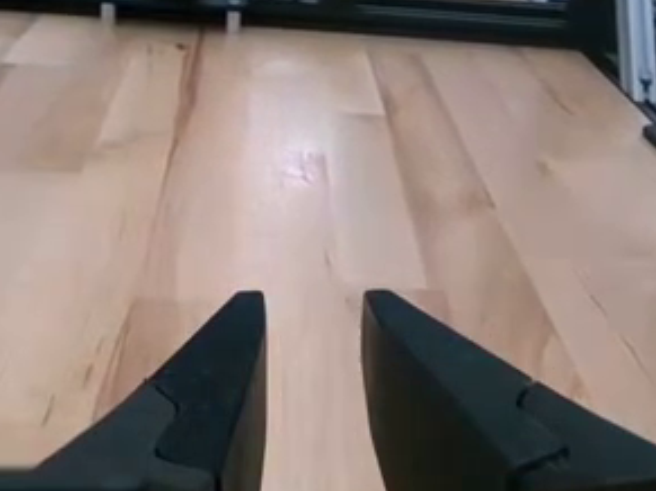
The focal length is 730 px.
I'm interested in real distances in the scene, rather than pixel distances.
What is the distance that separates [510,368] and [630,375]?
0.868 ft

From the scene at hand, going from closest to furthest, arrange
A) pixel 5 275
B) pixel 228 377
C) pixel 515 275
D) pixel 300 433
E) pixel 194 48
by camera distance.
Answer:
1. pixel 228 377
2. pixel 300 433
3. pixel 5 275
4. pixel 515 275
5. pixel 194 48

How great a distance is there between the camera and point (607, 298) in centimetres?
36.4

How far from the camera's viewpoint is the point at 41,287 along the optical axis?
314 mm

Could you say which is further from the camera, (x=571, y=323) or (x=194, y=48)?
(x=194, y=48)

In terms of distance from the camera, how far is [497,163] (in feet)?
1.54

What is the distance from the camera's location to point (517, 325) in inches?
13.34

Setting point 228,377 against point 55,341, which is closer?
point 228,377

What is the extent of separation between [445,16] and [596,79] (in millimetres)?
139

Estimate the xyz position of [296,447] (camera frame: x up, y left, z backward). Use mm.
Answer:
(-72, 12, -265)

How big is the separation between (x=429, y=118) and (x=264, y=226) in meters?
0.19

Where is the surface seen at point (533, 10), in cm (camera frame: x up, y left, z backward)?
(21.7, -18.6, -68.0)

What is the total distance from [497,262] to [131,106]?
10.05 inches

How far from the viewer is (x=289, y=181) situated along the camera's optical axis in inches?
16.49

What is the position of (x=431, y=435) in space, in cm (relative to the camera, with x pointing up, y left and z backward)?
(-2.0, -1.0, -7.8)

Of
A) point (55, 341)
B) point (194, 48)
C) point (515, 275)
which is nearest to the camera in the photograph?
point (55, 341)

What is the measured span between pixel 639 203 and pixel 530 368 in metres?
0.18

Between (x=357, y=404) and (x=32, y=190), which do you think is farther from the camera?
(x=32, y=190)

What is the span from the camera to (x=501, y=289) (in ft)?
1.18

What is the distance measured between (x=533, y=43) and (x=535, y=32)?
0.42 inches

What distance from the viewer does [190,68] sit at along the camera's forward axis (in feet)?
1.77

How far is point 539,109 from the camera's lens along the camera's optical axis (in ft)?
1.79

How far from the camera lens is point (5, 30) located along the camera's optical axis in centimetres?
56.4
